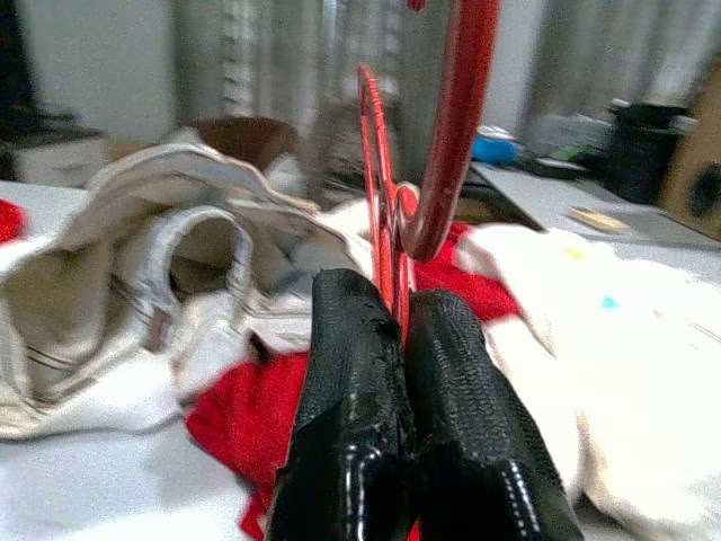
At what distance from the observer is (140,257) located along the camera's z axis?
368 millimetres

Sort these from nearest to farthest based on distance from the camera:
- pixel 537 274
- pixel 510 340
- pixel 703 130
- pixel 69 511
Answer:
pixel 69 511 → pixel 510 340 → pixel 537 274 → pixel 703 130

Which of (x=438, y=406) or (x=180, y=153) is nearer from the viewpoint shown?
(x=438, y=406)

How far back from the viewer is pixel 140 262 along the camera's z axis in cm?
36.8

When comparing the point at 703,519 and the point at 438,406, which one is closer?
the point at 438,406

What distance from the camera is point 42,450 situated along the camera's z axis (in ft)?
0.974

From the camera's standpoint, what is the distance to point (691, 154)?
3.058 feet

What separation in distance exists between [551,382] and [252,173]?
251 mm

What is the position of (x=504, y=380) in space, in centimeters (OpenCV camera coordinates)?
(2.2, 1.7, 6.9)

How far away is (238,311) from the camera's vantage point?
1.240 ft

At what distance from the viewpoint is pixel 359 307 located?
8.1cm

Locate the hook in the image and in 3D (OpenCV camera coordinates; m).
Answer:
(452, 123), at (0.010, -0.016, 0.050)

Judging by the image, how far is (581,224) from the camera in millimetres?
907

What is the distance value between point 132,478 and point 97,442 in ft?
0.143

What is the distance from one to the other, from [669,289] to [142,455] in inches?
21.84

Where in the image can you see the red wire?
[383,214]

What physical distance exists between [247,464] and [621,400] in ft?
0.801

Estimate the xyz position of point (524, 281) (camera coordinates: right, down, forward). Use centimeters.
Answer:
(14.3, 1.0, 40.2)

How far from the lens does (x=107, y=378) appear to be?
0.313m
